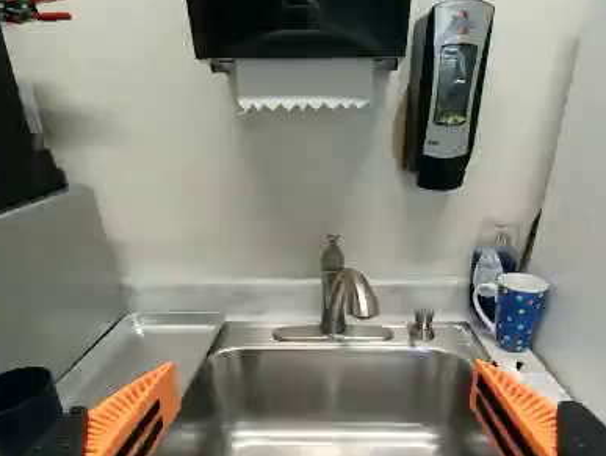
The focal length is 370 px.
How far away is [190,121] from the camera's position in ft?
2.639

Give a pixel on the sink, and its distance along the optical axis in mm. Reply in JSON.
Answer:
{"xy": [337, 436], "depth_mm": 744}

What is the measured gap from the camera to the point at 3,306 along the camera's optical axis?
54.4 cm

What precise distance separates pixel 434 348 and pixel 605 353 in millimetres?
290

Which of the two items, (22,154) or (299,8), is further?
(22,154)

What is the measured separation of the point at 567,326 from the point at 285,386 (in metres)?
0.554

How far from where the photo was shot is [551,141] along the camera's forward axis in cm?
75.3

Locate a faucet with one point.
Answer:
(346, 301)

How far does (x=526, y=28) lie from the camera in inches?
27.79

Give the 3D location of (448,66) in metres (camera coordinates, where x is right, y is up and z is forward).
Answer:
(0.241, 0.261, 0.654)

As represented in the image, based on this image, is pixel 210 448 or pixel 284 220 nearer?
pixel 210 448

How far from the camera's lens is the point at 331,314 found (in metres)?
0.763

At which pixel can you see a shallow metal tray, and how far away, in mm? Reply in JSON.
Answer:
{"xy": [138, 353], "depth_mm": 758}

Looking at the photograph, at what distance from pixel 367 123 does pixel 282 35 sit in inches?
11.28

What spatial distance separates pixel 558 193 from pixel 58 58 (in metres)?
0.978

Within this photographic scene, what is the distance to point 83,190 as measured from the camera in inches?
29.48

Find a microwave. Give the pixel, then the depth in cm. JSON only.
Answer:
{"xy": [41, 289], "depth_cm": 62.2}

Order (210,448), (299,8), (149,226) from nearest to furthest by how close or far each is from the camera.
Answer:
(299,8)
(210,448)
(149,226)

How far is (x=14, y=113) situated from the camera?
2.102 ft

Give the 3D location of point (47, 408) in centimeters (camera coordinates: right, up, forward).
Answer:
(-29.6, -20.9, 41.9)

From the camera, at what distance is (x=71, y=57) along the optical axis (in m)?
0.785
